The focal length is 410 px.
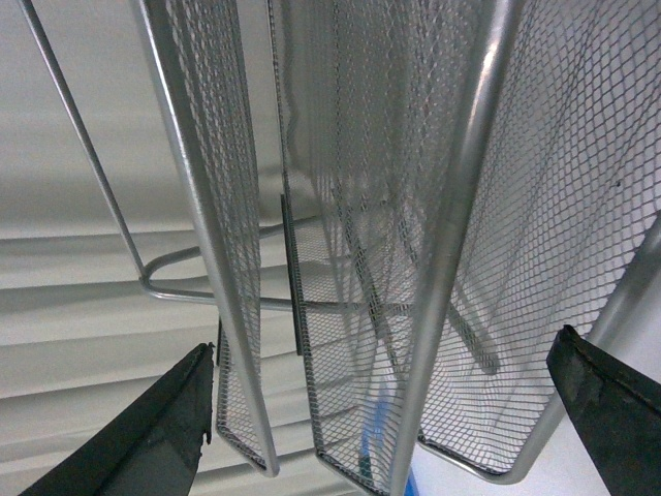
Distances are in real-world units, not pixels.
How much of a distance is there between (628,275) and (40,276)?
0.525 m

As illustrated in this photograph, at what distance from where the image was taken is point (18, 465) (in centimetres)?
65.1

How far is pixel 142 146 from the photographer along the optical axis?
15.84 inches

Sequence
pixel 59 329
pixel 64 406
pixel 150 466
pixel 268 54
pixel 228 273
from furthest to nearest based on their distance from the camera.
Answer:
pixel 64 406 → pixel 59 329 → pixel 268 54 → pixel 228 273 → pixel 150 466

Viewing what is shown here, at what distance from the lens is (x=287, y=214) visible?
444 mm

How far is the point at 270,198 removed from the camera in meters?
0.468

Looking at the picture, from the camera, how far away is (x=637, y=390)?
0.077m

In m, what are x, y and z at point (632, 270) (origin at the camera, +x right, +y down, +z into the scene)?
(0.078, 0.004, 0.106)

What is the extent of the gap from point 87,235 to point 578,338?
467mm

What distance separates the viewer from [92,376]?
1.879 ft

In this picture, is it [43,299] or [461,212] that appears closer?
[461,212]

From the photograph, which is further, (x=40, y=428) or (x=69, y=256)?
(x=40, y=428)

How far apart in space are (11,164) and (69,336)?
0.747 ft

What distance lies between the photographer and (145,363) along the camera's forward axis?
58.2 cm

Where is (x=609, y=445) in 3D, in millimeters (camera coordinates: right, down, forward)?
(57, 39, 83)

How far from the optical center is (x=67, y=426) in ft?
2.036

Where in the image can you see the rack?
(362, 207)

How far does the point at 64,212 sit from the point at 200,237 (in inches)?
15.83
